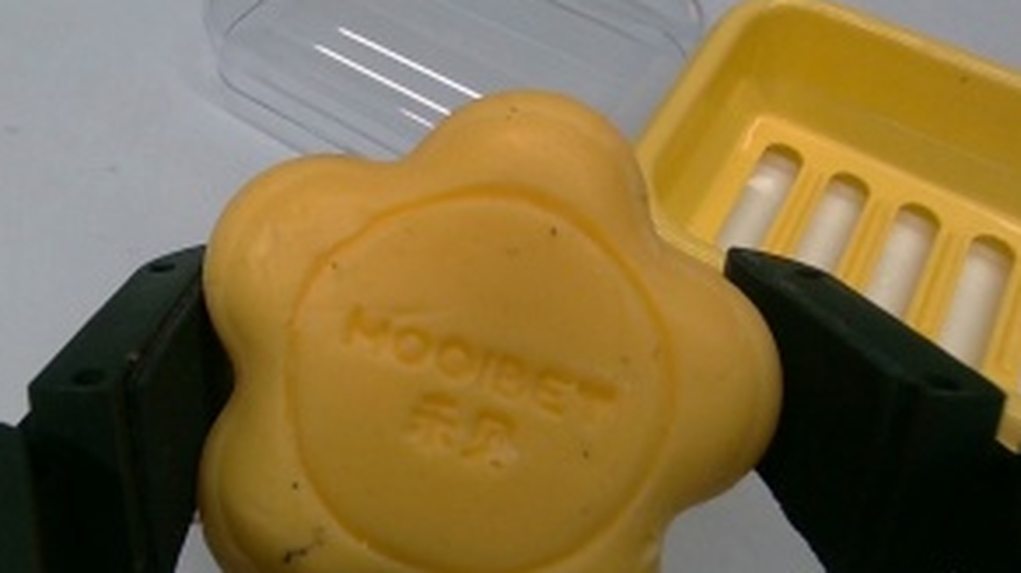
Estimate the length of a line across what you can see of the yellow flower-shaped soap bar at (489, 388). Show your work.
True size ~ 5.2 cm
Edge pixels: (239, 381), (777, 397)
Size in pixels = sqrt((777 - 239)**2 + (397 - 381)**2) = 538 px
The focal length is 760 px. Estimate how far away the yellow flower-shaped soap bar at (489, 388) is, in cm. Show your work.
Depth = focal length * true size / size in pixels = 760 * 5.2 / 538 = 7.3 cm
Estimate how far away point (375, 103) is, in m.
0.223
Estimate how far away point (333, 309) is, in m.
0.070
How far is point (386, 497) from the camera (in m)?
0.070
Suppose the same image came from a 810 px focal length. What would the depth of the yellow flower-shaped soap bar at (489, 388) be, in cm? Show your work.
Depth = focal length * true size / size in pixels = 810 * 5.2 / 538 = 7.8 cm
